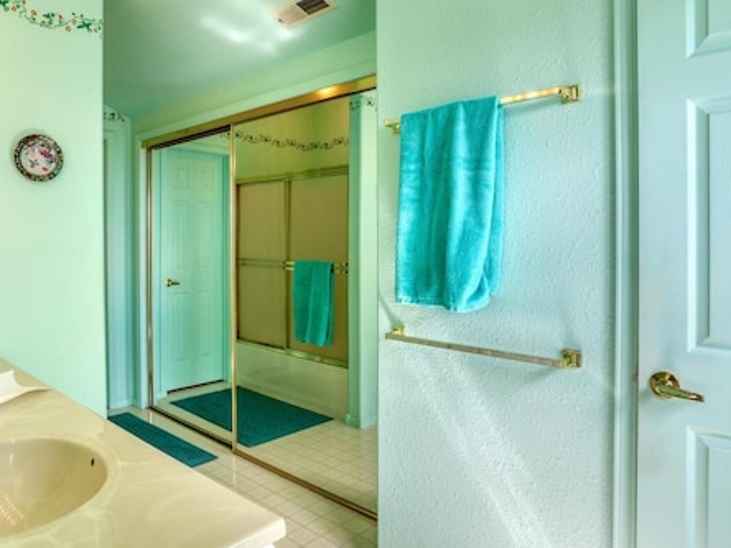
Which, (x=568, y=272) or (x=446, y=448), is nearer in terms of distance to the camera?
(x=568, y=272)

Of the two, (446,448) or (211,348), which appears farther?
(211,348)

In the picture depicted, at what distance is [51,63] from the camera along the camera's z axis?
1938mm

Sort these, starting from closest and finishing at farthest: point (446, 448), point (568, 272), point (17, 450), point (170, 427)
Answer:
point (17, 450) → point (568, 272) → point (446, 448) → point (170, 427)

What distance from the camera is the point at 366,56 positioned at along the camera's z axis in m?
2.33

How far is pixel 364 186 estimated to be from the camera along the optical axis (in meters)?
3.12

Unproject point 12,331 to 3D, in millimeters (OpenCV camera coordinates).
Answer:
(-1399, 228, 1914)

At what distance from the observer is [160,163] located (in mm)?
3582

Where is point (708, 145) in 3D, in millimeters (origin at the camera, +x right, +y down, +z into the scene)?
(784, -297, 1218)

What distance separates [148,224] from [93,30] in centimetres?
171

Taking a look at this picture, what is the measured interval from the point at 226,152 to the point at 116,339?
1.67 m

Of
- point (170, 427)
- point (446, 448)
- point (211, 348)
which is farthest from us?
point (211, 348)

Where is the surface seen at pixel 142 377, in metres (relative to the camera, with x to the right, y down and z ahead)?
(-1.66, 0.77, 3.66)

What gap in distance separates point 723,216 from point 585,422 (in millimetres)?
609

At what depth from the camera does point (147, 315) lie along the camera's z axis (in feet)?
11.9

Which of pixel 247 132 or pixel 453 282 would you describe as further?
pixel 247 132

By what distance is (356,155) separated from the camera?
314 centimetres

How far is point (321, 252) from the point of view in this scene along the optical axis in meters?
3.45

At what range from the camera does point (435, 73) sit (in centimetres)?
165

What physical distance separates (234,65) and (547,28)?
6.08ft

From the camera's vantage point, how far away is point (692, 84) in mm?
1219

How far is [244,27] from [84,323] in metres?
1.56

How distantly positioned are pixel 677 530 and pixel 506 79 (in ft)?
4.07
